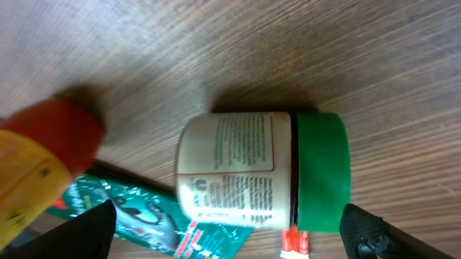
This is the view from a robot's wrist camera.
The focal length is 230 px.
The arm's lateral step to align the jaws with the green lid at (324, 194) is 0.047 m right.
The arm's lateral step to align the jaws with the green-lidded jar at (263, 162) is 0.017 m right.
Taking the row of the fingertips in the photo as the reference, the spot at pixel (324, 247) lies below it.
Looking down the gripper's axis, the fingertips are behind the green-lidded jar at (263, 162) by 0.027 m.
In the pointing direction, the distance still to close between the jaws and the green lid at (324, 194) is 0.019 m.
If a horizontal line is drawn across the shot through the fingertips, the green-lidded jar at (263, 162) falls above it.
